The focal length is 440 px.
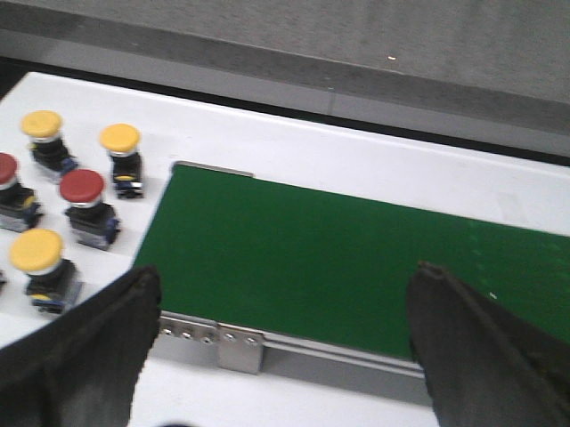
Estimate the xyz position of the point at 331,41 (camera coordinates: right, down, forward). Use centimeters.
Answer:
(5.8, -19.4, 55.9)

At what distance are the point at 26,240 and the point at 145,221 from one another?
0.130m

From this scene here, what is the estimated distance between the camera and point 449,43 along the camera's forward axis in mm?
597

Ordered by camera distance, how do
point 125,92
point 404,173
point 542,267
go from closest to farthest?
point 542,267, point 404,173, point 125,92

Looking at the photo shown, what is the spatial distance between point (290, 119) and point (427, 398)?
374 mm

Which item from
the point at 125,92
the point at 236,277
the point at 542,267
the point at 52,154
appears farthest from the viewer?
the point at 125,92

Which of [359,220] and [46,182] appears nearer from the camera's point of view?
[359,220]

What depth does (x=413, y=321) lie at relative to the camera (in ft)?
0.388

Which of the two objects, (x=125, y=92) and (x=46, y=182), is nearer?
(x=46, y=182)

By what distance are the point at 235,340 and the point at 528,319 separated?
0.229m

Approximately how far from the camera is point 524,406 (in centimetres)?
7.1

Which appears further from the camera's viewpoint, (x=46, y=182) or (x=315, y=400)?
(x=46, y=182)

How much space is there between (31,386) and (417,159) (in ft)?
1.810

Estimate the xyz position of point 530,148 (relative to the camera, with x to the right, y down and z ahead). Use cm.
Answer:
(32.9, -6.1, 59.2)

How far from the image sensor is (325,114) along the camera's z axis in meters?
0.598

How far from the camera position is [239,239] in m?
0.367

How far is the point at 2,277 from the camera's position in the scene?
0.384m

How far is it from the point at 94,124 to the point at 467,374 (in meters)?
0.544

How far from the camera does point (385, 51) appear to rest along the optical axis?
1.830 ft

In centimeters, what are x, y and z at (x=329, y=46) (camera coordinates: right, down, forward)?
(5.5, -18.4, 54.9)

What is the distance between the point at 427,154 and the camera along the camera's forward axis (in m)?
0.580

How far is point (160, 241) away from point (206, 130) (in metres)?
0.236

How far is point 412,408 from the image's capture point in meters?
0.357
